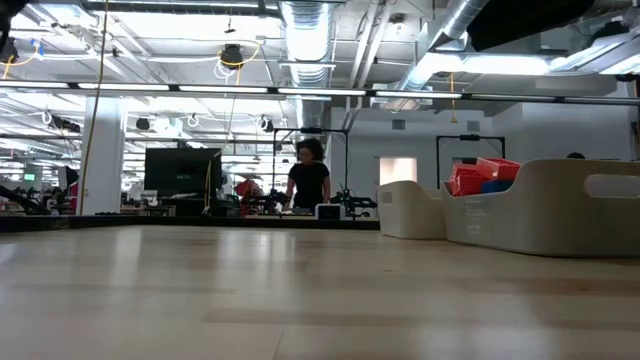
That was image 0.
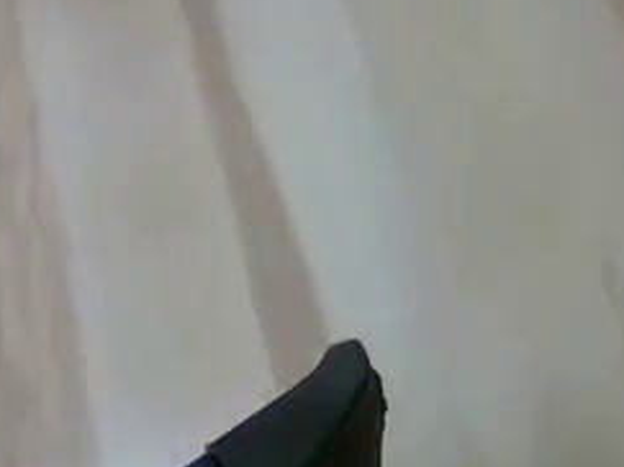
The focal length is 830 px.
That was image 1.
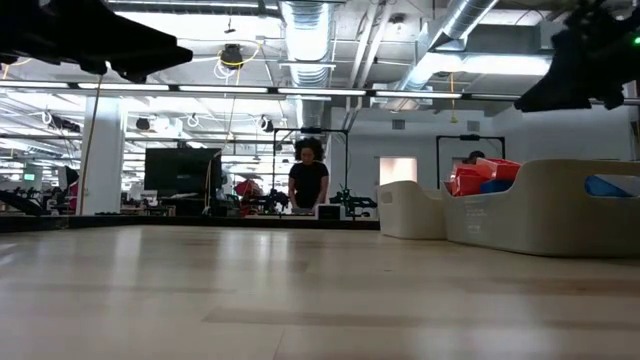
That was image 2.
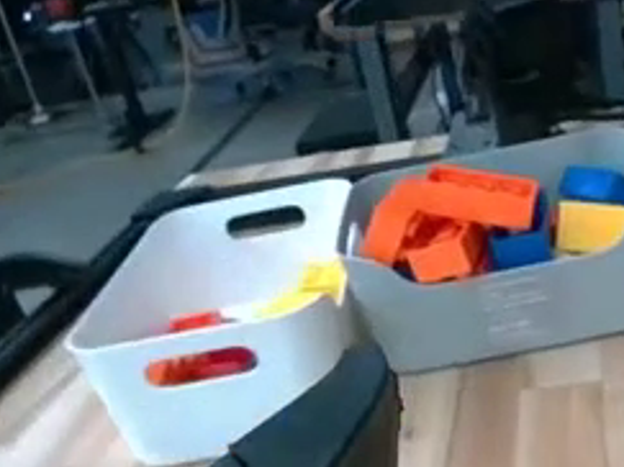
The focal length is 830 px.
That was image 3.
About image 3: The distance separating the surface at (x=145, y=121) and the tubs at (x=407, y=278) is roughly 510 cm.
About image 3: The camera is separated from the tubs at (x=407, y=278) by 47 cm.
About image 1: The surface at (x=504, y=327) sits 21 cm from the camera.
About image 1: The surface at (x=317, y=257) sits 22 cm from the camera.
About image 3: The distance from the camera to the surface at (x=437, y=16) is 52 cm.
